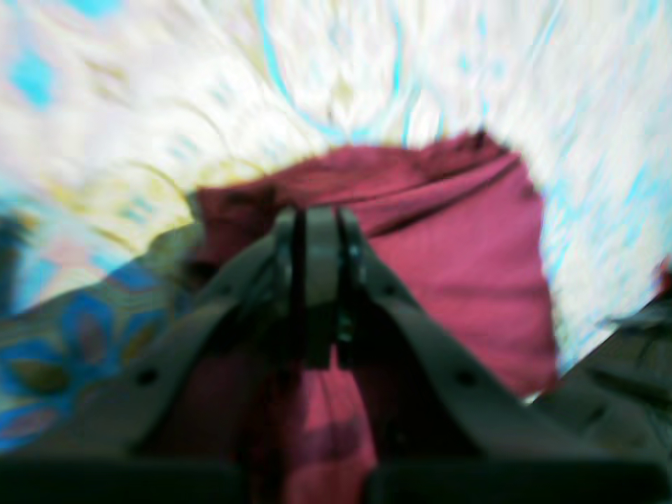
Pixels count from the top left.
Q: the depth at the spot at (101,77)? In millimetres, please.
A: About 121mm
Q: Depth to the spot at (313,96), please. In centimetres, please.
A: About 17.5cm
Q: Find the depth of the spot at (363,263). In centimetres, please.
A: About 9.5cm
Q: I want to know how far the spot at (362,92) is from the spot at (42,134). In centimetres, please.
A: About 13.9cm
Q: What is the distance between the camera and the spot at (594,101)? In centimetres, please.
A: About 38.9cm
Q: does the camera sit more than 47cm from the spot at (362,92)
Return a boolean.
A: False
